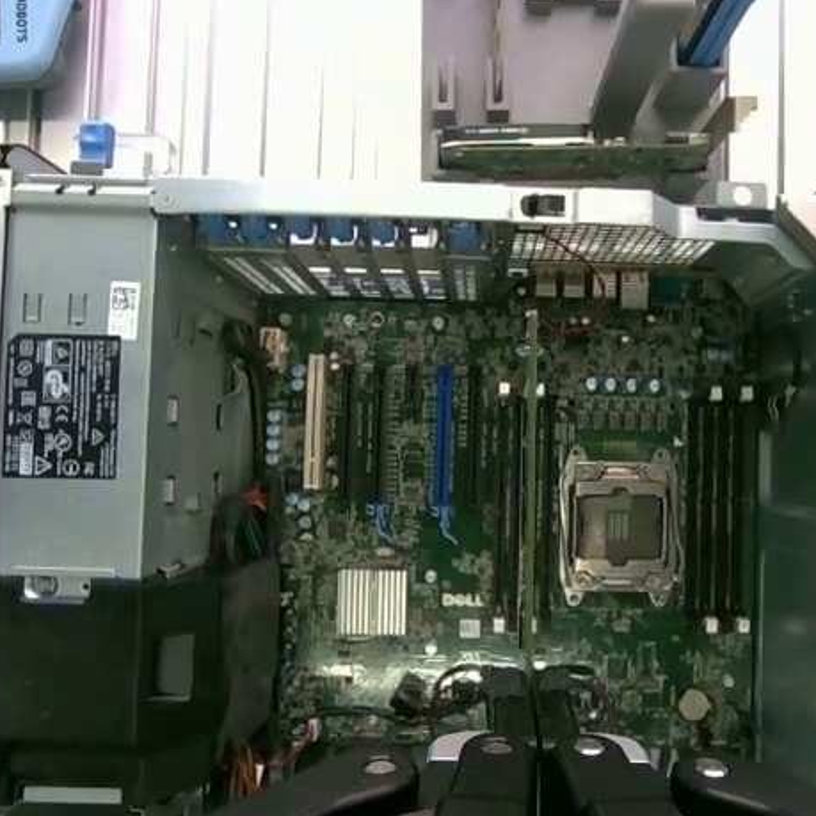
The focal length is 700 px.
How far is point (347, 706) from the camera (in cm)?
45.2
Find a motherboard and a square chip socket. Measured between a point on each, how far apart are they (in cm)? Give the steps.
Motherboard: at (516, 475), depth ≈ 46.0 cm
Square chip socket: at (619, 505), depth ≈ 45.9 cm
Offset in the image plane ≈ 7.0 cm
Depth offset = 46.0 - 45.9 = 0.1 cm
Distance = √(offset in the image plane² + depth offset²) = √(7.0² + 0.1²) = 7.0 cm
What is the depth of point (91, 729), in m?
0.31
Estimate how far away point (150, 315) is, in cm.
31.5
